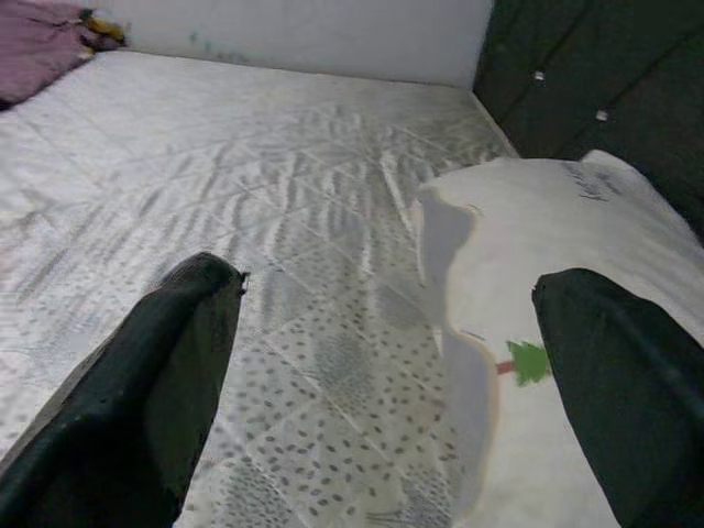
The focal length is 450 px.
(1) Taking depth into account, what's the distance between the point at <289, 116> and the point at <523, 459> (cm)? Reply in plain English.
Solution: Going straight from the point at <289, 116> to the point at <523, 459> covers 94.2 cm.
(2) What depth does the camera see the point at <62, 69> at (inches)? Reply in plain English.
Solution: Seen from the camera, the point at <62, 69> lies at a depth of 44.3 in.
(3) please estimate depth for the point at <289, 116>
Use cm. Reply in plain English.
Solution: The depth of the point at <289, 116> is 108.6 cm.
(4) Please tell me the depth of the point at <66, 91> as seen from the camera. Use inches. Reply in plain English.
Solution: Along the camera's viewing axis, the point at <66, 91> is 41.1 in out.
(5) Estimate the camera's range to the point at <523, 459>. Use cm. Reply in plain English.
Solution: The distance between the lens and the point at <523, 459> is 33.7 cm.
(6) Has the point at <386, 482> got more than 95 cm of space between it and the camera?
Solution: no
